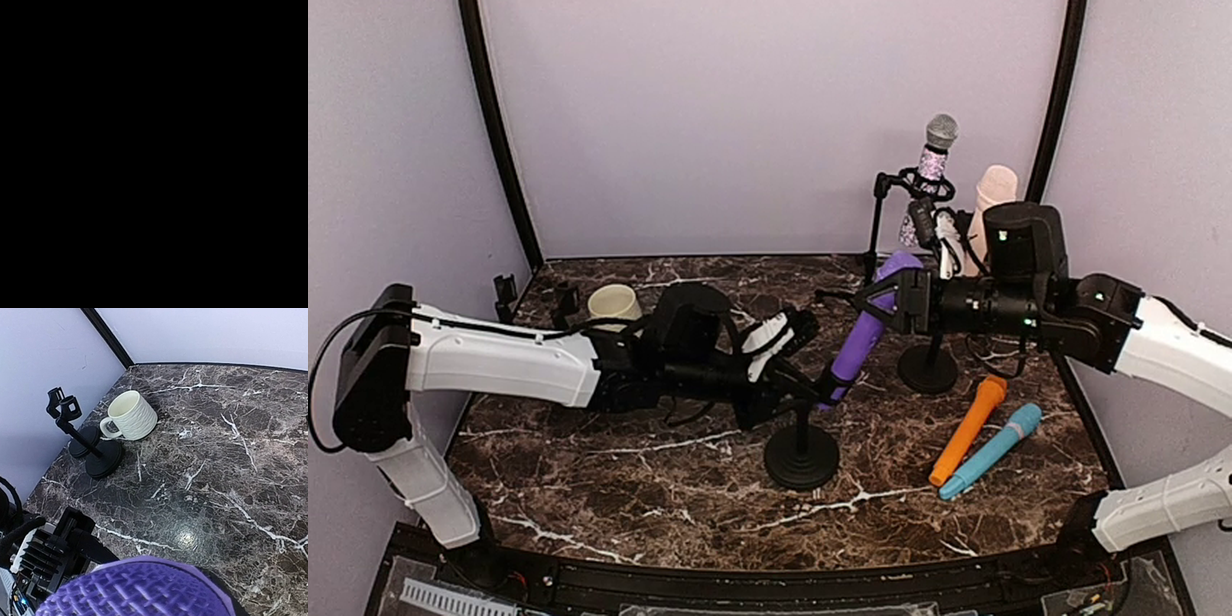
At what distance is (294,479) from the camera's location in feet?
1.18

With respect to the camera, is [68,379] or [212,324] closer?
[212,324]

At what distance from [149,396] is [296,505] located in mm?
489

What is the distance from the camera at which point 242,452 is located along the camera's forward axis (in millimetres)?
438

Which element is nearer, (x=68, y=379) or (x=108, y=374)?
(x=68, y=379)

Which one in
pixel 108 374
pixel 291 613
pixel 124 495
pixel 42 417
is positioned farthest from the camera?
pixel 108 374

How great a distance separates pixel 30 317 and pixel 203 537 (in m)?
0.77

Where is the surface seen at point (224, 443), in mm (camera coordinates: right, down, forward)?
(140, -36, 467)

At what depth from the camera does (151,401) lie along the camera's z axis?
66.3cm

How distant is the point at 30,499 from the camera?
690 millimetres

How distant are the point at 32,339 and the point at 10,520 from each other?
64.2 cm

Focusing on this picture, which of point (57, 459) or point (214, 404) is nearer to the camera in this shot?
point (214, 404)

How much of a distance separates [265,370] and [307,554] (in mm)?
427

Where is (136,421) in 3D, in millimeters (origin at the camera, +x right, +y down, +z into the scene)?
(-40, -94, 552)

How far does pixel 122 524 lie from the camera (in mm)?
476

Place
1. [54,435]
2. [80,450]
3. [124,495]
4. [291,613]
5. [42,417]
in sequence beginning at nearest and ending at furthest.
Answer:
[291,613], [124,495], [80,450], [42,417], [54,435]

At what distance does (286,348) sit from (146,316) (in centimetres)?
41.1

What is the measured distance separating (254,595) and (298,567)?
75 mm

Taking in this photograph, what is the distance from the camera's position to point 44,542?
0.447 feet

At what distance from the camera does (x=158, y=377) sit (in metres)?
0.71

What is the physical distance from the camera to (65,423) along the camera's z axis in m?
0.52

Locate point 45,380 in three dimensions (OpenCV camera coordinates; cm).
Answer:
(-34.6, -26.3, 69.6)

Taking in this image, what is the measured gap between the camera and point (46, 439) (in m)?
0.75
